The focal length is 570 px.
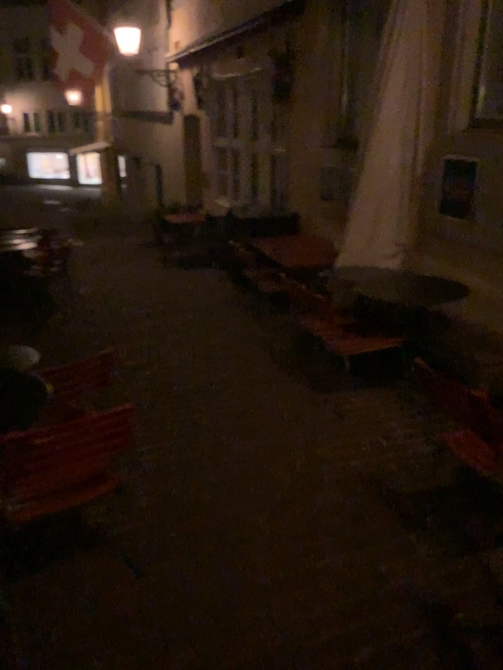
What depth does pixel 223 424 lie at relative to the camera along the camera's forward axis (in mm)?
3490

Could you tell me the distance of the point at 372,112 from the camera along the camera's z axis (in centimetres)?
427

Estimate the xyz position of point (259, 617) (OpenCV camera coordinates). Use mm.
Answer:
(31, 1012, 1969)

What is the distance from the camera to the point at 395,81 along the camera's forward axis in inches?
164

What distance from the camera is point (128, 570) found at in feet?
7.24

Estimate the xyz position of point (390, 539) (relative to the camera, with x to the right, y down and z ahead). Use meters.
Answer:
(0.58, 0.87, 2.32)

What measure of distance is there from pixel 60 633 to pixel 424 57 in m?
4.20

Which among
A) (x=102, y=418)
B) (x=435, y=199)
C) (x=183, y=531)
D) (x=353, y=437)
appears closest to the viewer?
(x=102, y=418)

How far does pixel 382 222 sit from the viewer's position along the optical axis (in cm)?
439

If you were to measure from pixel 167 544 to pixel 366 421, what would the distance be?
152 cm

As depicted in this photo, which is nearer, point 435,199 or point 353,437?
point 353,437

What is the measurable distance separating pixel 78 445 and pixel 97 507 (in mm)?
793

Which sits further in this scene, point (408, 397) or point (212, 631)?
point (408, 397)

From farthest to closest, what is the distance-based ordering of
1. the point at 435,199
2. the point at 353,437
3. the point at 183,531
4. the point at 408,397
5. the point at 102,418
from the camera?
the point at 435,199 → the point at 408,397 → the point at 353,437 → the point at 183,531 → the point at 102,418

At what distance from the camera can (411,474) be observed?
2.81 m

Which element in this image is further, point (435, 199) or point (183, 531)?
point (435, 199)

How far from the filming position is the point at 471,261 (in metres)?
4.02

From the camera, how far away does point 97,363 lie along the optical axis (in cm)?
245

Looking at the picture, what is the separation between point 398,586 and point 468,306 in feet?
7.61

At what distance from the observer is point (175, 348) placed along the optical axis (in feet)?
16.2

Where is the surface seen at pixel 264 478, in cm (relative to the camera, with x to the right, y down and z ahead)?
(7, 76, 285)

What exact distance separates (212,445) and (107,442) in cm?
134

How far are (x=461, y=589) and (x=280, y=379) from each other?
2.28m
